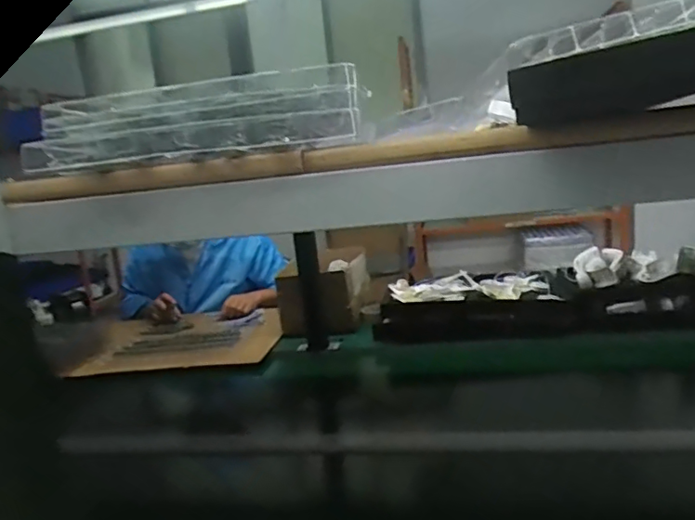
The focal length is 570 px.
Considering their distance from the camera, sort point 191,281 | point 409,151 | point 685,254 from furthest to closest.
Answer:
point 191,281 > point 685,254 > point 409,151

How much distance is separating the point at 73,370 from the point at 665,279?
1.32 m

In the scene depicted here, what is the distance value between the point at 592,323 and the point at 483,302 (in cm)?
23.8

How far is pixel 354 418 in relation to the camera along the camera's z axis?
1.46m

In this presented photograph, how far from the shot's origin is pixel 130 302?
167.0 centimetres

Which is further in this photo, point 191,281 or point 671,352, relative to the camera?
point 191,281

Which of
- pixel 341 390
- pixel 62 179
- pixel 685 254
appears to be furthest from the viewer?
pixel 341 390

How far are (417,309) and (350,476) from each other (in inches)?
17.11

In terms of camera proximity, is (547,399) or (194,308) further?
(194,308)

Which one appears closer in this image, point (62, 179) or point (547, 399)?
point (62, 179)

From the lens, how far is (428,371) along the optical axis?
135.4 centimetres

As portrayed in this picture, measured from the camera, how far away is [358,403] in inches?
56.37

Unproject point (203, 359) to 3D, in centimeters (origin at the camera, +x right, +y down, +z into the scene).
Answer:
(-33.1, 22.9, 130.2)

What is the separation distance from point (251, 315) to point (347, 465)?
476 mm

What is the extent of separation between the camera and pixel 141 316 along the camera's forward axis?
172.0 centimetres

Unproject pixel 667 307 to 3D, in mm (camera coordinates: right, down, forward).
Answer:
(691, 103, 1226)

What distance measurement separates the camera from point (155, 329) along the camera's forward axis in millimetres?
1501

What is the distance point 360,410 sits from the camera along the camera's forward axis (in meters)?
1.44

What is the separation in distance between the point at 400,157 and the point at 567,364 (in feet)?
3.38

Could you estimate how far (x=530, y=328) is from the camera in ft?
4.26

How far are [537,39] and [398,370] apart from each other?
1.06 m

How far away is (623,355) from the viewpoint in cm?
120.9

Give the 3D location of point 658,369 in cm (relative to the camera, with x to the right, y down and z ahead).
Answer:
(66.3, 23.3, 121.2)
